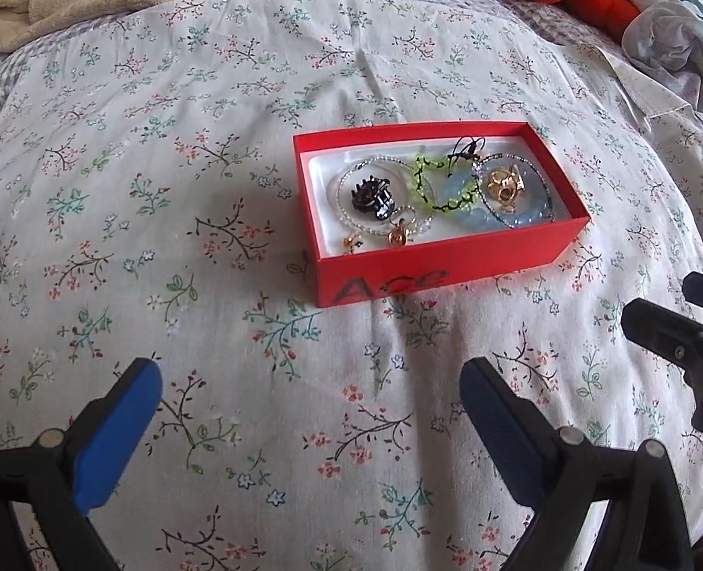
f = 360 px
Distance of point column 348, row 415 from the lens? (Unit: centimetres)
Roughly 18.7 cm.

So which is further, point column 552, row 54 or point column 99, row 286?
Point column 552, row 54.

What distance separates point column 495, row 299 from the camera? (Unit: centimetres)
Roughly 21.9 cm.

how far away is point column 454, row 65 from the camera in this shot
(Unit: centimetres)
Roughly 37.7 cm.

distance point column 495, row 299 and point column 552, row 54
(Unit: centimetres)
Roughly 46.4 cm.

